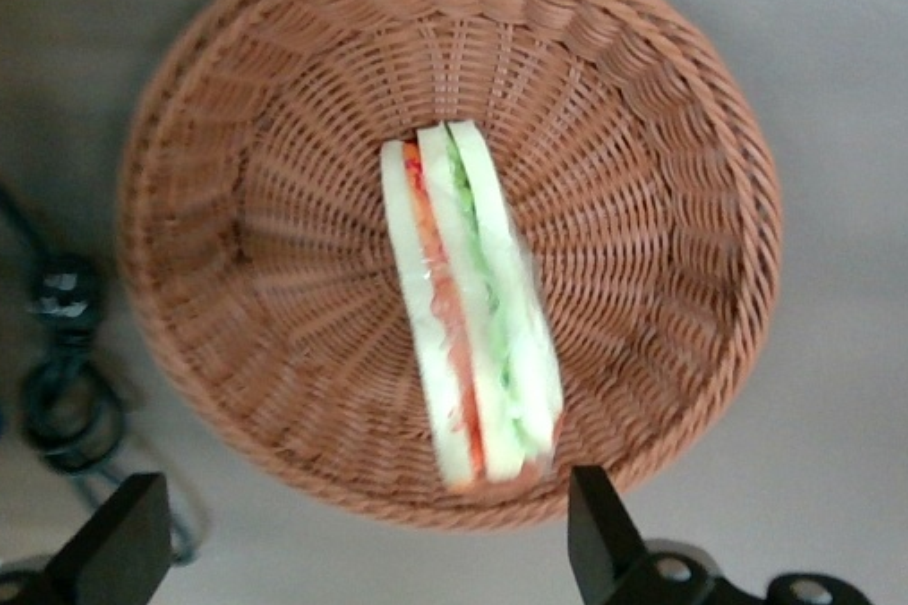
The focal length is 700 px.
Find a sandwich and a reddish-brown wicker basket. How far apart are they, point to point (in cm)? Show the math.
Sandwich: at (470, 324), depth ≈ 27.0 cm
Reddish-brown wicker basket: at (640, 110), depth ≈ 31.4 cm
Difference across the image ≈ 12.0 cm
Depth difference = 31.4 - 27.0 = 4.4 cm
Straight-line distance = √(difference across the image² + depth difference²) = √(12.0² + 4.4²) = 12.8 cm
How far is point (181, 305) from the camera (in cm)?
33.6
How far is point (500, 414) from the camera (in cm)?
25.6
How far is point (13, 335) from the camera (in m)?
0.398
